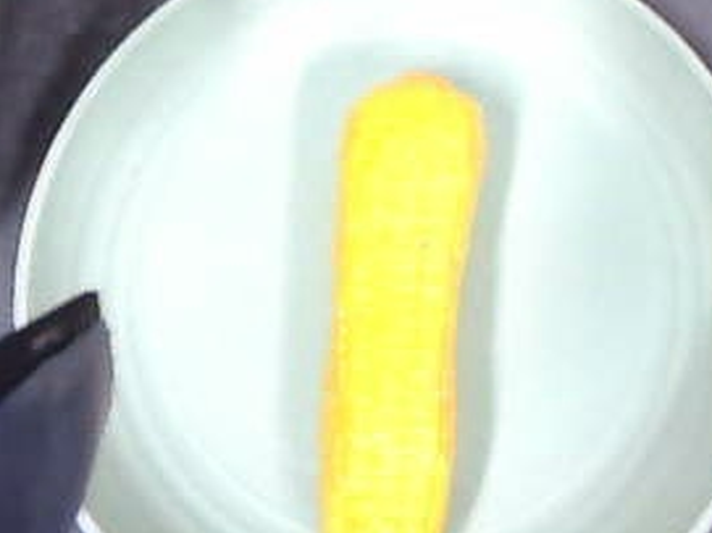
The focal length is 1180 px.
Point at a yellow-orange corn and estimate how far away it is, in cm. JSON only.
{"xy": [403, 337], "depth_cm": 29.0}
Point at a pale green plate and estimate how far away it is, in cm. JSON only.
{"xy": [166, 137], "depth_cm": 33.6}
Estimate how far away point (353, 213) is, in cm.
30.0
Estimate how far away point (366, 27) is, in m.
0.346
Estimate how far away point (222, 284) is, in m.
0.329
